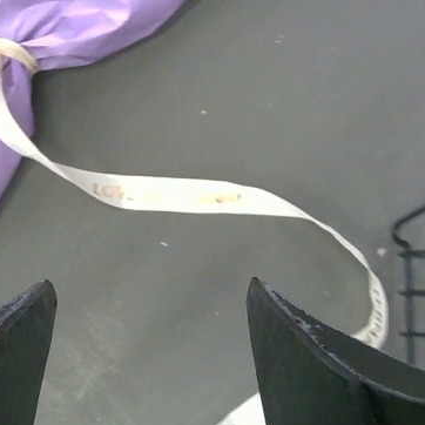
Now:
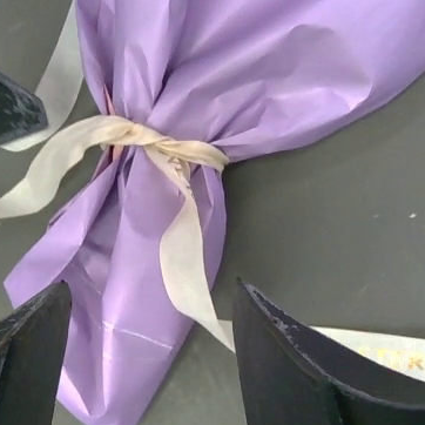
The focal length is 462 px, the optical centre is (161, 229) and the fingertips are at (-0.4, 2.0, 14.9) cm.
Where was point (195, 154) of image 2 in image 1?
[6, 49]
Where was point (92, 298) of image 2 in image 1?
out of view
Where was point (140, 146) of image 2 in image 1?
out of view
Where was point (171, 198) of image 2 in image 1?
out of view
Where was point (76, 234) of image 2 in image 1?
out of view
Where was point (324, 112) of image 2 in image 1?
[100, 27]
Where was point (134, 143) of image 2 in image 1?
out of view
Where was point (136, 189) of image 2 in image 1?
out of view
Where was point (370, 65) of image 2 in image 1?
out of view
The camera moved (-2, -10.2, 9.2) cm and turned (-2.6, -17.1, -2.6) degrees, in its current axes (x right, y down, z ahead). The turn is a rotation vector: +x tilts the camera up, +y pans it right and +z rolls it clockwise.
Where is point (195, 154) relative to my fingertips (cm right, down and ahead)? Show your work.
In image 1: (6, 49)
Lens distortion: small
With the camera's turn undone = (6, 49) rotated by (2.6, 17.1, 2.6) degrees = (156, 30)
Disparity in y = 30 - 154 = -124 px
Pixels from centre = 30 - 229 = -199 px
Depth = (focal length · move down - pixels from centre · move ahead) / disparity = (462 · (-10.2) - (-199) · 9.2) / (-124) = (-4712.4 - (-1830.8)) / (-124) = -2881.6 / (-124) = 23.2 cm
Right of the camera = (x - centre x) · depth / focal length = (195 - 161) · 23.2 / 462 = 1.7 cm
Down from the camera = (y - centre y) · depth / focal length = (154 - 229) · 23.2 / 462 = -3.8 cm
Offset = (right, down, depth) - fingertips = (1.7, -3.8, 23.2) - (-0.4, 2.0, 14.9) = (2.1, -5.8, 8.3) cm
Between the fingers? no
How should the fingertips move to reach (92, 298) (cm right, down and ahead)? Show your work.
In image 1: out of view, so can't triangulate
Depth by eye ≈ 23.8 cm
Right of the camera = (x - centre x) · depth / focal length = (92 - 161) · 23.8 / 462 = -3.6 cm
Down from the camera = (y - centre y) · depth / focal length = (298 - 229) · 23.8 / 462 = 3.6 cm
Offset = (right, down, depth) - fingertips = (-3.6, 3.6, 23.8) - (-0.4, 2.0, 14.9) = (-3.2, 1.6, 8.9) cm
Between the fingers? no
